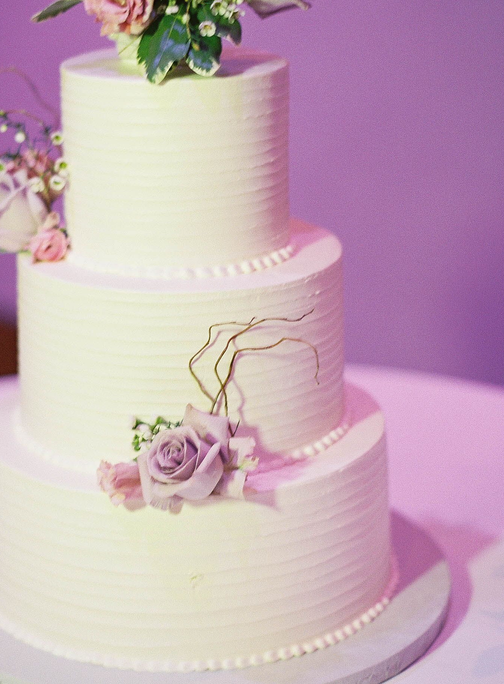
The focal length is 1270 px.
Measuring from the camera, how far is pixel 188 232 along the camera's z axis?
6.82ft

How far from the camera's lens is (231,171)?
2.07m

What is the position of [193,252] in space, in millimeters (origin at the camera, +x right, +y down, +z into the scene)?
(-96, -148, 2091)

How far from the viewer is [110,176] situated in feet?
6.84

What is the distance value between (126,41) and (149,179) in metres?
0.25

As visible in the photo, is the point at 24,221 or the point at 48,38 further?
the point at 48,38

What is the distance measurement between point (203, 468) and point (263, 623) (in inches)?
14.0

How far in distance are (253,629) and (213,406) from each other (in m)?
0.39

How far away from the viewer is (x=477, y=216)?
13.9 feet

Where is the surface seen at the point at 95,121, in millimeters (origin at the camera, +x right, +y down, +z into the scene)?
(-259, -364, 2076)

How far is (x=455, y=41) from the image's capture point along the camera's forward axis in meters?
4.05

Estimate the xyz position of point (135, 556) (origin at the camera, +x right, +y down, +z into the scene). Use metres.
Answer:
(-0.19, 0.35, 2.06)

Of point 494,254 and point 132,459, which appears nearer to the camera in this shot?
point 132,459

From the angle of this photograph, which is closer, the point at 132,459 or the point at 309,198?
the point at 132,459

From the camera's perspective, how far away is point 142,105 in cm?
202

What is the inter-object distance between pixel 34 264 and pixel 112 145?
27 centimetres

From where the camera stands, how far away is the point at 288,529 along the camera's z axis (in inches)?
82.3

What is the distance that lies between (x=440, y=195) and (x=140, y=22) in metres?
2.36

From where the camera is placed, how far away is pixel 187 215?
2068mm

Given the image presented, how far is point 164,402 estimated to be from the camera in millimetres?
2059

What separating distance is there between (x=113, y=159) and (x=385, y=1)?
220 cm
